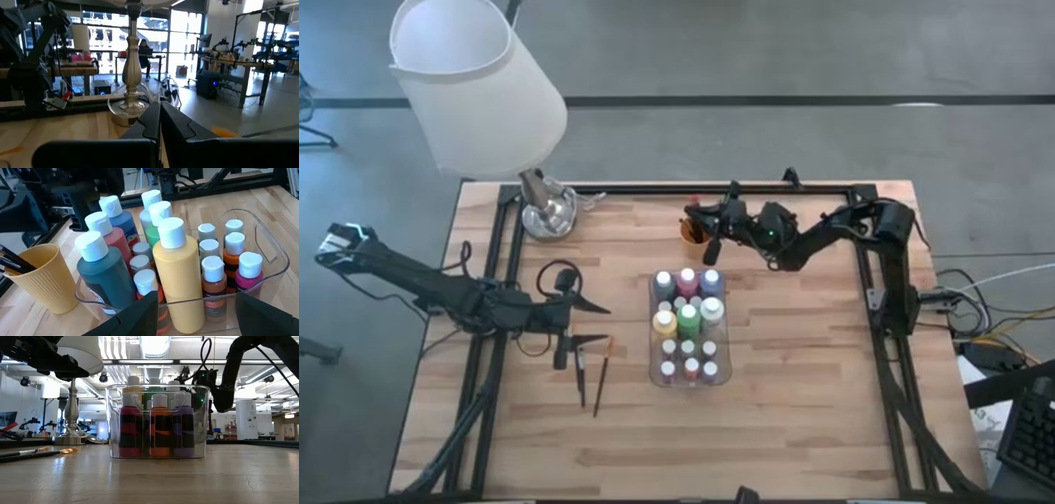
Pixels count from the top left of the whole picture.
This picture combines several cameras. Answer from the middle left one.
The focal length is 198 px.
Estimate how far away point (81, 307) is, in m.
0.36
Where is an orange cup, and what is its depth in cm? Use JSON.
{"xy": [41, 275], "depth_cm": 29.0}
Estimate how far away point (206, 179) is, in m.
0.75
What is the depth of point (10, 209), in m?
0.26
